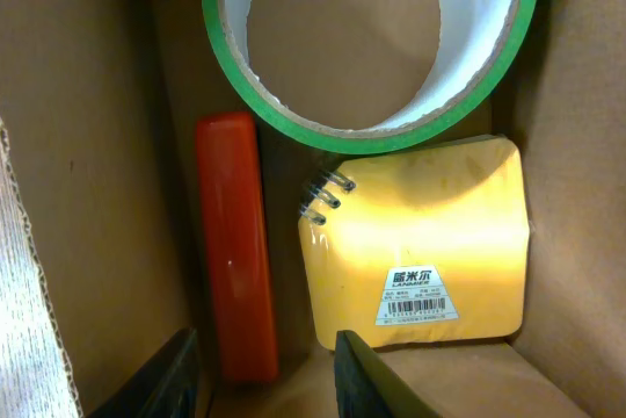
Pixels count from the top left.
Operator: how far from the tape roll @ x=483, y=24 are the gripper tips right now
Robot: The gap is 4.3 in.
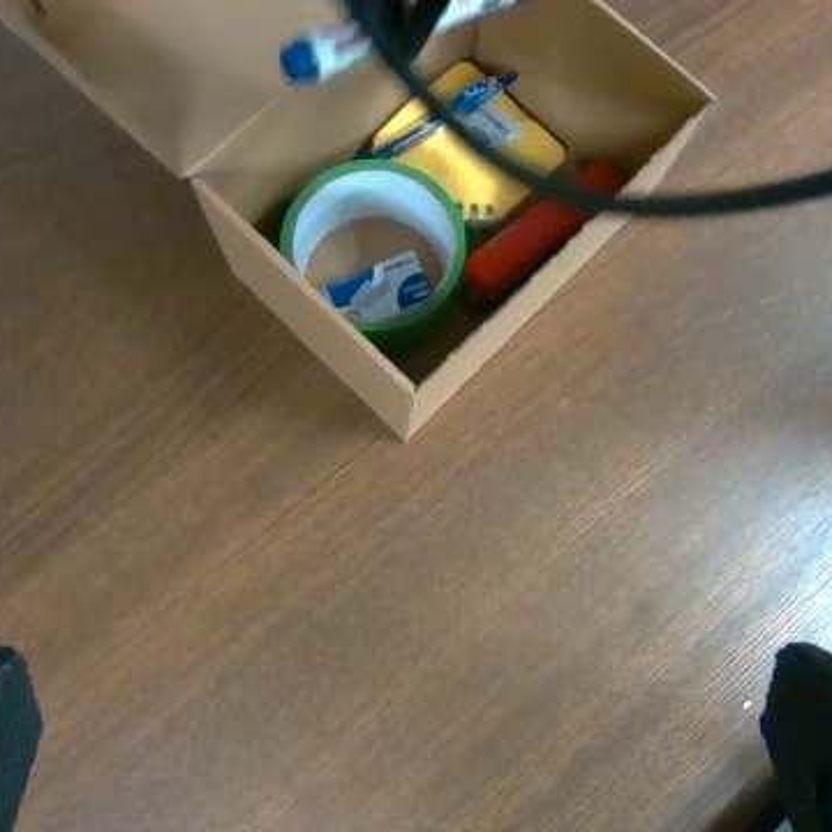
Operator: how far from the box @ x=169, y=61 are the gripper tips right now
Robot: The gap is 12.8 in.
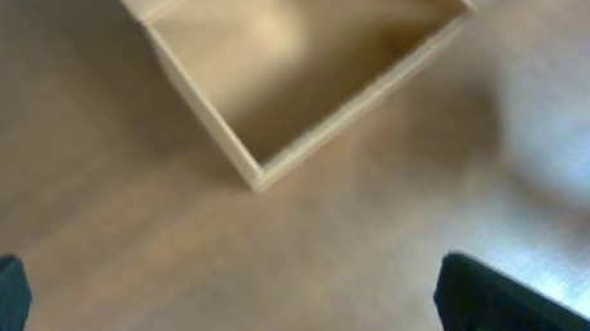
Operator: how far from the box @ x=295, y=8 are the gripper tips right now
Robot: The gap is 13.6 in.
